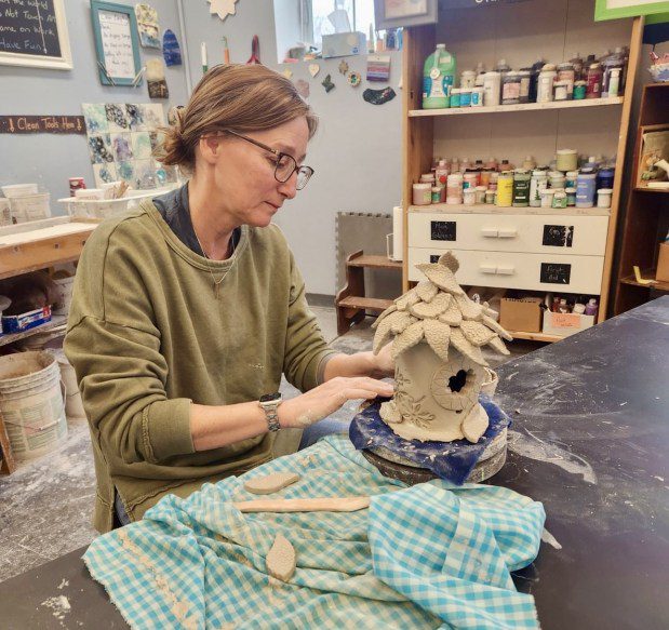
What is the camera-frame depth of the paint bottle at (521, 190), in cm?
288.7
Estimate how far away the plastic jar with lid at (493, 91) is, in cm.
281.8
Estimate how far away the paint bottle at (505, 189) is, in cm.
294.1
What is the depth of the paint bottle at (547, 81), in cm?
270.9
